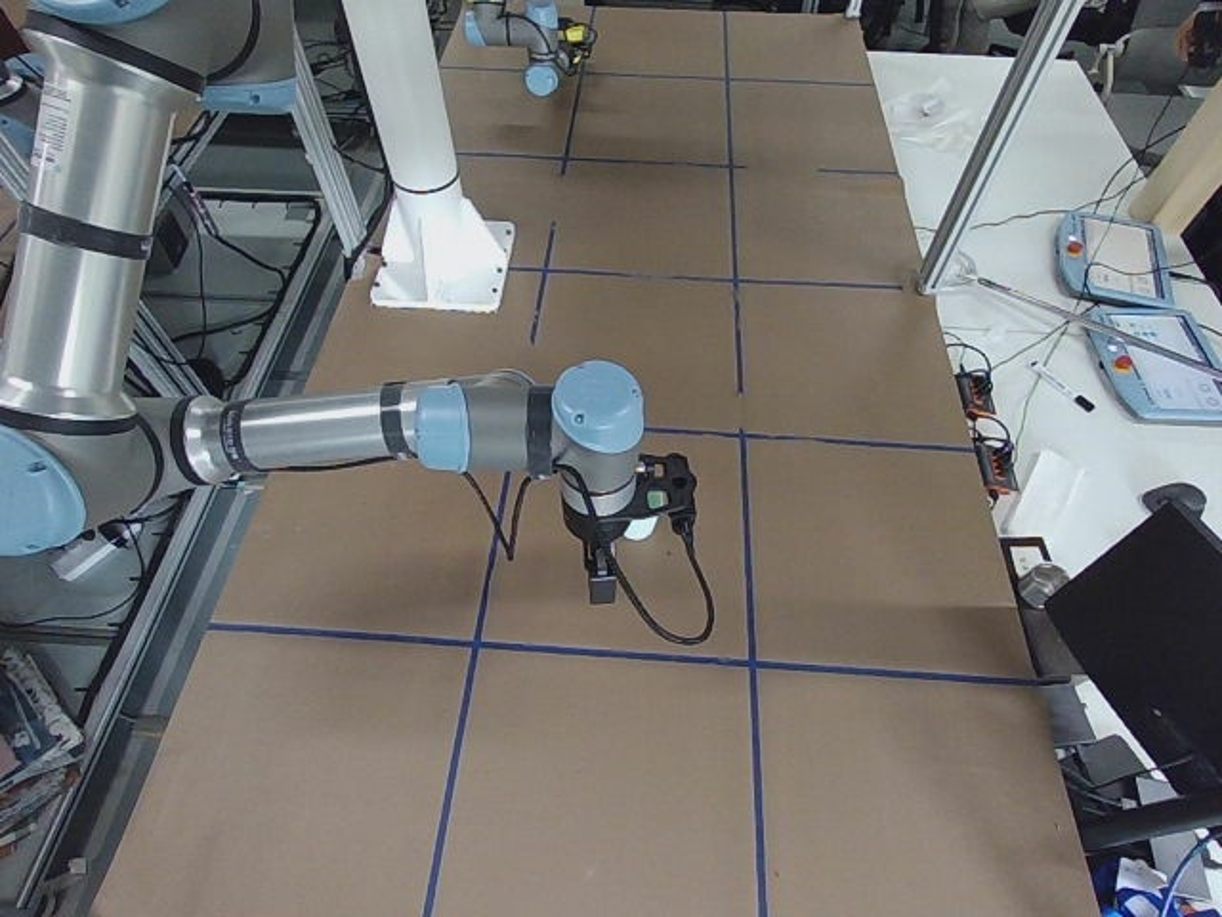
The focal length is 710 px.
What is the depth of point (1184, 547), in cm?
75.7
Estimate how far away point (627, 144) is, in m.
1.766
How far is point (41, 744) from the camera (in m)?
1.523
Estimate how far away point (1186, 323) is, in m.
1.515
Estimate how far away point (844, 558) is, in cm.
110.4
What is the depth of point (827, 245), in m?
1.535
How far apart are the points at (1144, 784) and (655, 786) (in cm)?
69.3
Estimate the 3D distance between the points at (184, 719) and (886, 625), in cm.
99.9
